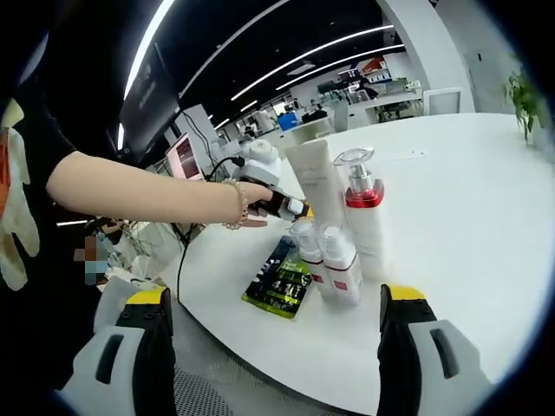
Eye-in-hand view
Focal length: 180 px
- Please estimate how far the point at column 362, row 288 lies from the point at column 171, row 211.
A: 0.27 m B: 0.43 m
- A: 0.27 m
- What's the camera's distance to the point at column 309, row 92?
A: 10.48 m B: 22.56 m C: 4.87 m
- C: 4.87 m
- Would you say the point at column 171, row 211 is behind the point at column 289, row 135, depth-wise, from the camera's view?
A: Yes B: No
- B: No
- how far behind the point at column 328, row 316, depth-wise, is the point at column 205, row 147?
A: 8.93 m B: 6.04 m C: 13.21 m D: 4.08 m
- D: 4.08 m
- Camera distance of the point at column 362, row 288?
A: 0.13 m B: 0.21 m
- B: 0.21 m
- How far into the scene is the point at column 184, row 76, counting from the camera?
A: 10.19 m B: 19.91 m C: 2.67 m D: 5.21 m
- C: 2.67 m
